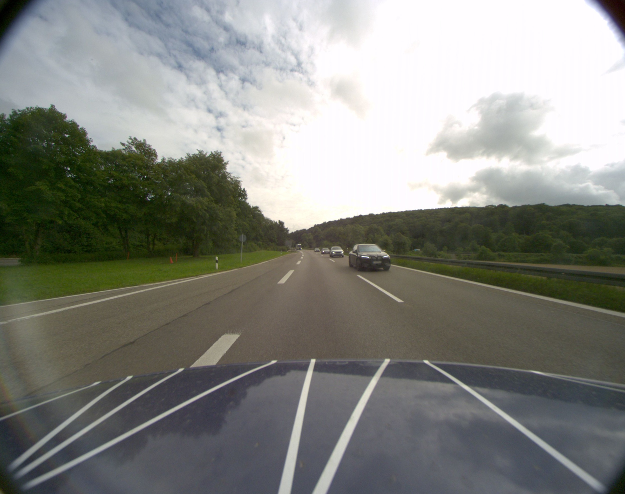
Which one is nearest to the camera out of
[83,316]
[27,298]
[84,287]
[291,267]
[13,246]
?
[83,316]

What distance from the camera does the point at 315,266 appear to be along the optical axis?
1864cm

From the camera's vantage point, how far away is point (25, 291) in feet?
29.4

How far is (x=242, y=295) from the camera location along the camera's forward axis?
316 inches

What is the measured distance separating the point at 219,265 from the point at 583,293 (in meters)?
21.2

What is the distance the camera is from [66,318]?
565cm

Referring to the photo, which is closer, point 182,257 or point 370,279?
point 370,279

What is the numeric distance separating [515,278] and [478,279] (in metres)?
1.11

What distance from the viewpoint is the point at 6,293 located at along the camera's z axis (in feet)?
28.3

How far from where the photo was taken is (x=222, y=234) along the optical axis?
28714 millimetres

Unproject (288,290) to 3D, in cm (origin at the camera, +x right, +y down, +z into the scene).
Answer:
(-101, 162, 878)

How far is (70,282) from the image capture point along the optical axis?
36.9 feet

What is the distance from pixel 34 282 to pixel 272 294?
13931 millimetres

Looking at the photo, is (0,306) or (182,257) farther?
(182,257)

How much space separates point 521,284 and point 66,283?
1922 centimetres

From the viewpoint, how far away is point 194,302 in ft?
23.3

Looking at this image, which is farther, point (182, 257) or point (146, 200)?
point (182, 257)

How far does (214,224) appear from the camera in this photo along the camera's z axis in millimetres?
26756

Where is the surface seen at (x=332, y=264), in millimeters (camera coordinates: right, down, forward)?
(1704, 1404, 19953)

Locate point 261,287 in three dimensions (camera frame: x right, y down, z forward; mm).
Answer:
(-2249, 1646, 9449)

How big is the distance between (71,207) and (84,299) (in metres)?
23.3

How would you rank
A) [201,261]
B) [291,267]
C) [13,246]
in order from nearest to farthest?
1. [291,267]
2. [201,261]
3. [13,246]

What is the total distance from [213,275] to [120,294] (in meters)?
5.97
